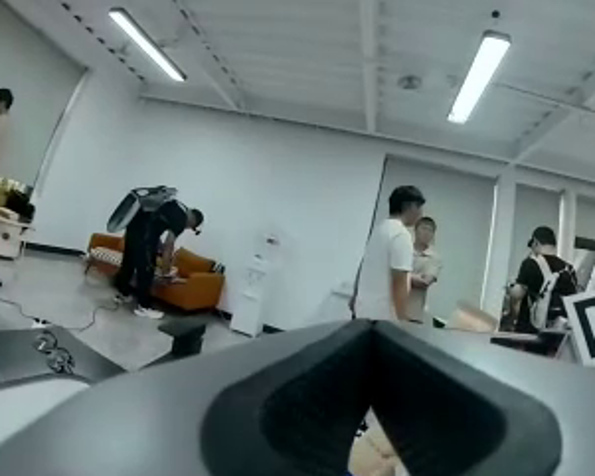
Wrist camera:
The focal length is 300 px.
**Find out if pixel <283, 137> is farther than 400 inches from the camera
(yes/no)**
No

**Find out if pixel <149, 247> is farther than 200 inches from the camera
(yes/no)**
No

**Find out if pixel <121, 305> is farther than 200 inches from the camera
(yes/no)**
No

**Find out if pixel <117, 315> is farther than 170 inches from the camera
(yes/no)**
No

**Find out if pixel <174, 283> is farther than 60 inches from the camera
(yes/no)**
Yes

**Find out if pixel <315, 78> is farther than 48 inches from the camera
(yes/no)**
Yes

